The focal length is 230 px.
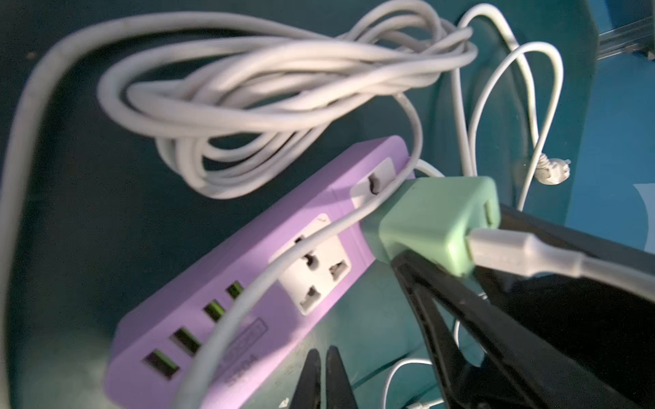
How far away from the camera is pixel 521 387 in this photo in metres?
0.075

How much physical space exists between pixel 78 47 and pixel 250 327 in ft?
0.353

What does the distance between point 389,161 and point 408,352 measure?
172mm

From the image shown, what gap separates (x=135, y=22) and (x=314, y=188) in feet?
0.284

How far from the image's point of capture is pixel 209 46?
9.2 centimetres

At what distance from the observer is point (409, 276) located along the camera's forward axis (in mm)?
103

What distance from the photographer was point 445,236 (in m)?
0.085

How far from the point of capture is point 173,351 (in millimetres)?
79

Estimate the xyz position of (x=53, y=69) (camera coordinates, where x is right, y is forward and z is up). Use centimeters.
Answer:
(-8.6, 7.4, 4.7)

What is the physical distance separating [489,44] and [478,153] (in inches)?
3.60

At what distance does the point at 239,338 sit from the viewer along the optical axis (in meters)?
0.089

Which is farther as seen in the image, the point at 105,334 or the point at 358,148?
the point at 358,148

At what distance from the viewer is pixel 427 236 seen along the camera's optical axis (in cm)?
9.0

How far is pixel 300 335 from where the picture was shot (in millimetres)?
105

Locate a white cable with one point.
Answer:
(531, 255)

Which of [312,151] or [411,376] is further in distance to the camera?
[411,376]

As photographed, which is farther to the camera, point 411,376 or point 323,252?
point 411,376

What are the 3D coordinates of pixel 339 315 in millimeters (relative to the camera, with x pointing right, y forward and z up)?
(12, 158, -60)

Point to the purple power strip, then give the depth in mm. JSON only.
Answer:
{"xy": [248, 244], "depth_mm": 94}
